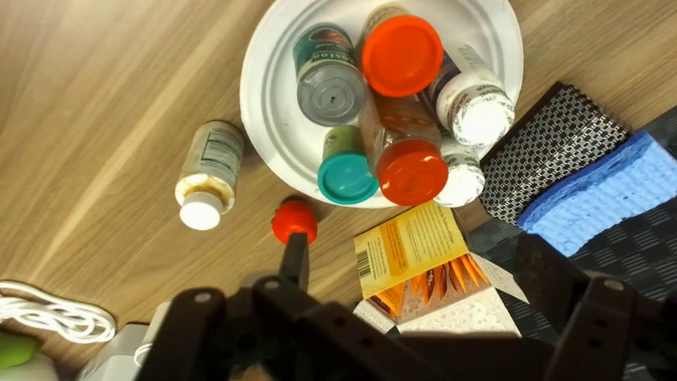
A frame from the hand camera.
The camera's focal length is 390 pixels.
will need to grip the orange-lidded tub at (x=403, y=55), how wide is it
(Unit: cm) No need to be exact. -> 5 centimetres
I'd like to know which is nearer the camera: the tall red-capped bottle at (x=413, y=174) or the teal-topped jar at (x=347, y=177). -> The tall red-capped bottle
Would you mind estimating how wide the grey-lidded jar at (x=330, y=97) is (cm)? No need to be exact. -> 4 centimetres
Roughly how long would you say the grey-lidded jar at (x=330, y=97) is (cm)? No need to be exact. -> 7 centimetres
